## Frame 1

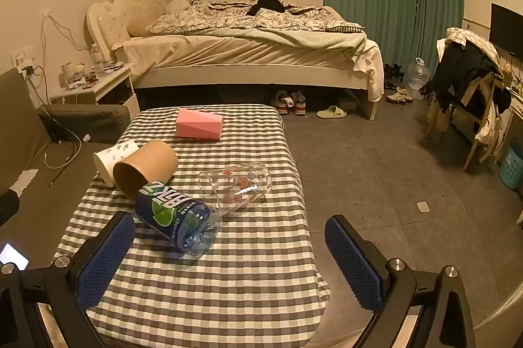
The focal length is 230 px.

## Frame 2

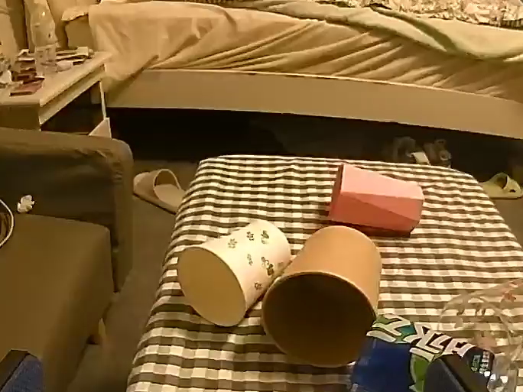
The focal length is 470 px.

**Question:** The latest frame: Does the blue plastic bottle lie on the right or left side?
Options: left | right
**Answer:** right

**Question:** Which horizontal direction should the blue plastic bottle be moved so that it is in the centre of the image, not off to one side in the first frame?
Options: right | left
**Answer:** right

